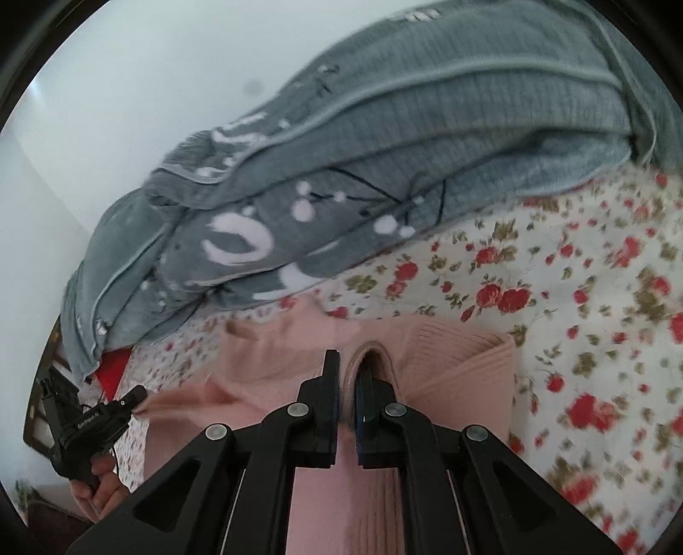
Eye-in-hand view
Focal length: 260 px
Which is further off, the surface at <232, 268> or the surface at <381, 144>? Answer: surface at <232, 268>
Which one is closer to the lens, the surface at <402, 268> or the garment at pixel <448, 363>, in this image? Answer: garment at pixel <448, 363>
how far is the surface at <402, 268> from the garment at pixel <448, 363> in real life
(Unit: millimetres) Just the number. Answer: 104
what's the real distance the surface at <513, 272> to the surface at <381, 144>
(Unit: millimetres) Just the number. Answer: 142
What's the depth of the surface at <339, 345> in this frame in millimetres? Just the number. Answer: 206
Estimate, in the real 3D scene, the distance from the surface at <339, 345> to the surface at <491, 251>. (Unit: millimetres) Just the number. Answer: 143
